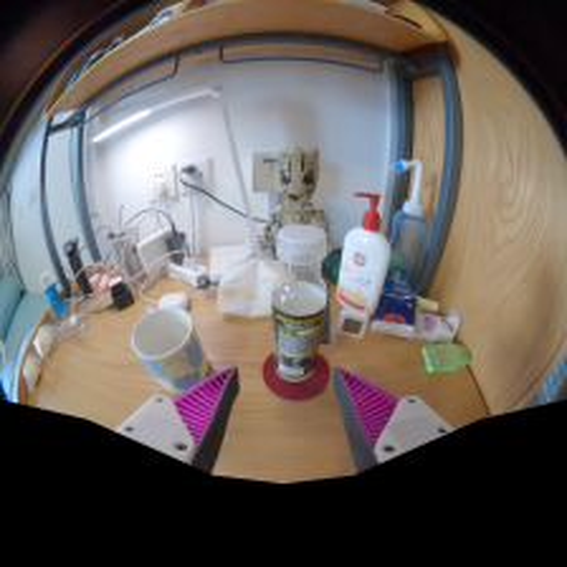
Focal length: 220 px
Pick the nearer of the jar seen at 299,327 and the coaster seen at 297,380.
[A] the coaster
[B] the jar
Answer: B
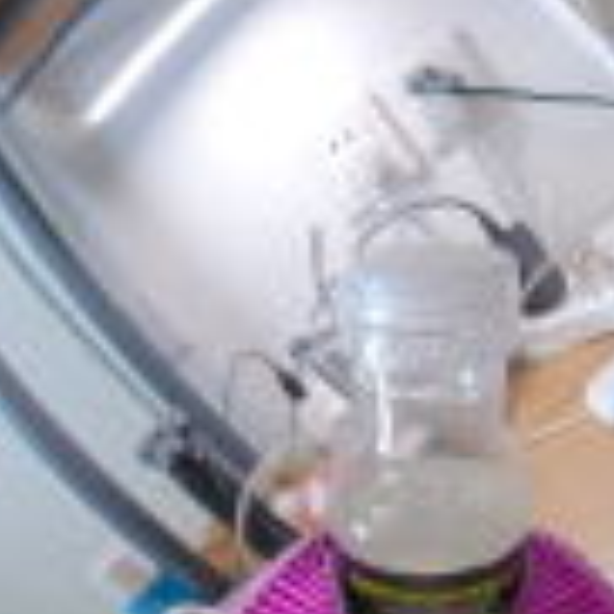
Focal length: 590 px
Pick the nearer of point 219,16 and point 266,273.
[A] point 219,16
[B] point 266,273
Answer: A
